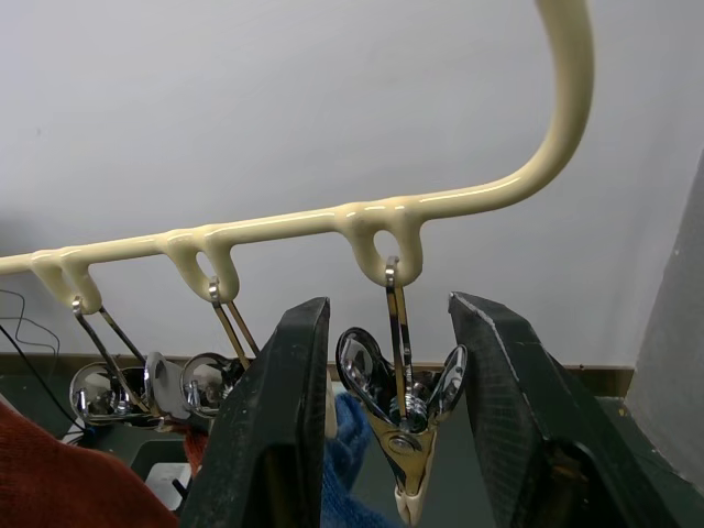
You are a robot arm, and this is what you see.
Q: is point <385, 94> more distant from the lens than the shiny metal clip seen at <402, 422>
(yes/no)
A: Yes
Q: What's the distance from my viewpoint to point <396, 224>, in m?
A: 0.092 m
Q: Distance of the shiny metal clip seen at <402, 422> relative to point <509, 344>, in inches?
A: 1.4 in
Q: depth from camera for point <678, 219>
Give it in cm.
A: 74.8 cm
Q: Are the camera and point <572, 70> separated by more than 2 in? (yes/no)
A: Yes
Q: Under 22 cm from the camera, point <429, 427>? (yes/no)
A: Yes
